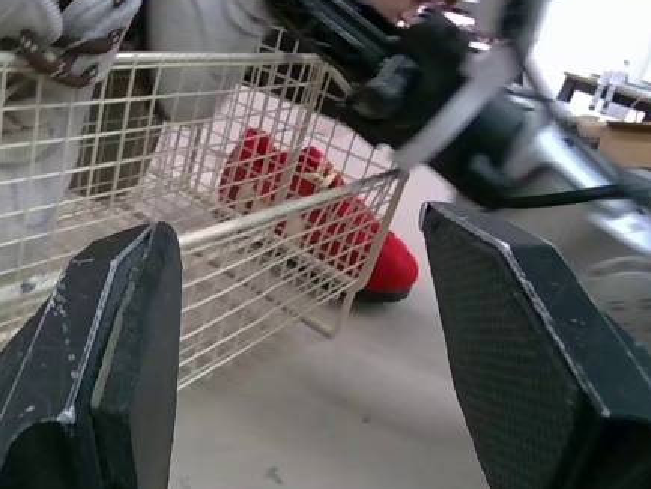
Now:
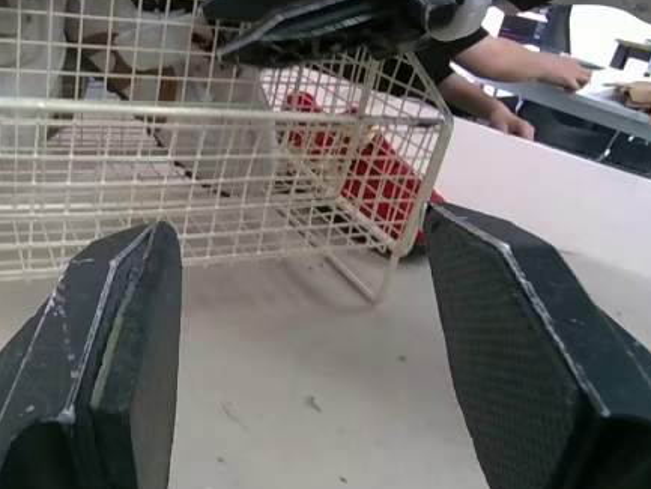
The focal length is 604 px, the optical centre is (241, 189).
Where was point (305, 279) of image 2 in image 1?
[266, 331]
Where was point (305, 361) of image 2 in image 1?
[267, 426]
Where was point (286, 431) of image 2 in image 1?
out of view
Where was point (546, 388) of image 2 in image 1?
on the gripper
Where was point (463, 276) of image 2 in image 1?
on the gripper
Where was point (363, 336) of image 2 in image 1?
[324, 395]
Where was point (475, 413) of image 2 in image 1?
on the gripper
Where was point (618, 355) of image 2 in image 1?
on the gripper
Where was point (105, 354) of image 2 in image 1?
on the gripper
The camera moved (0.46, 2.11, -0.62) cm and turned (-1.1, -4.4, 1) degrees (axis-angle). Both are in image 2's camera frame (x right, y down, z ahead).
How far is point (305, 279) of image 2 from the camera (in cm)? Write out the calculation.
In image 1: (266, 331)
Lens distortion: small
Corrected for the turn = (266, 331) rotated by (1.1, 4.4, -1) degrees = (315, 319)
Parallax in y = 319 - 279 = 40 px
Pixels from centre = 319 - 189 = 130 px
Depth = (focal length * move down - pixels from centre * move ahead) / parallax = (604 * 2.11 - 130 * (-0.62)) / 40 = (1274.44 - (-80.6)) / 40 = 1355.04 / 40 = 33.9 cm
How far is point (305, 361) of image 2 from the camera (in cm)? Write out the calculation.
In image 1: (267, 426)
Lens distortion: small
Corrected for the turn = (267, 426) rotated by (1.1, 4.4, -1) degrees = (317, 413)
Parallax in y = 413 - 361 = 52 px
Pixels from centre = 413 - 189 = 224 px
Depth = (focal length * move down - pixels from centre * move ahead) / parallax = (604 * 2.11 - 224 * (-0.62)) / 52 = (1274.44 - (-138.88)) / 52 = 1413.32 / 52 = 27.2 cm
